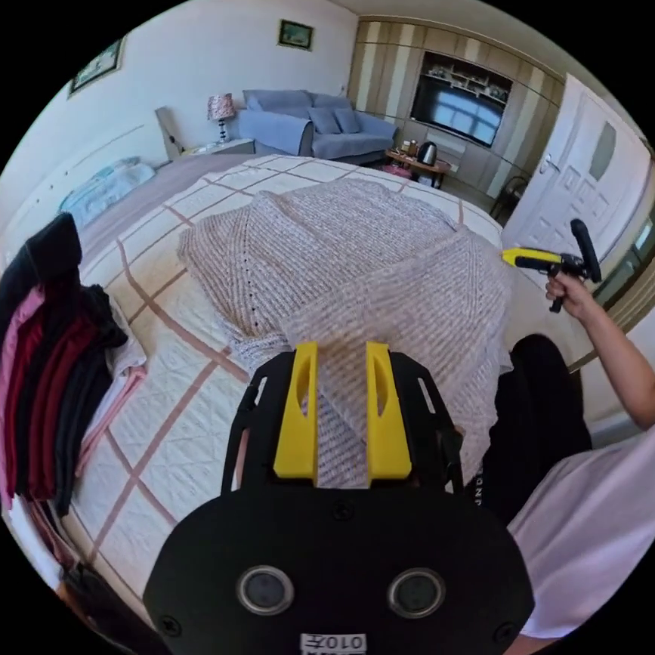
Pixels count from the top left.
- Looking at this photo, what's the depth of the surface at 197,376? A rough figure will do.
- About 231mm
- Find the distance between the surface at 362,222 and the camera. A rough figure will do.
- About 417mm
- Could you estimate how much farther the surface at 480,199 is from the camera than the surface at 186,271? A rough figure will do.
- About 2114mm
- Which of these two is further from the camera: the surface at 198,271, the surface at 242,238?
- The surface at 242,238
